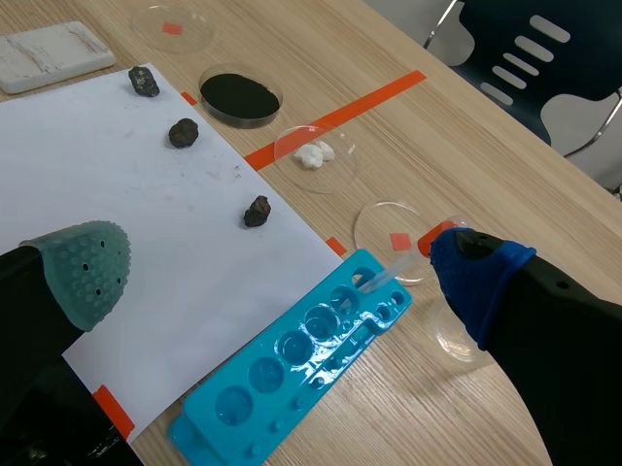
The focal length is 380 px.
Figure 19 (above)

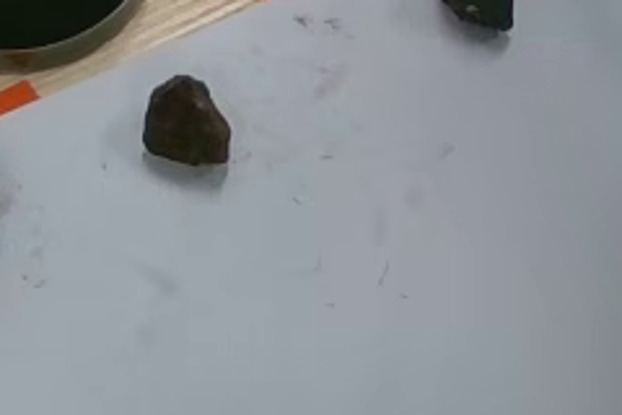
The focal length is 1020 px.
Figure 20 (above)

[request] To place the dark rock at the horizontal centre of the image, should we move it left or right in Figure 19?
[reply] right
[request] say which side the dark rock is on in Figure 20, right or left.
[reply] left
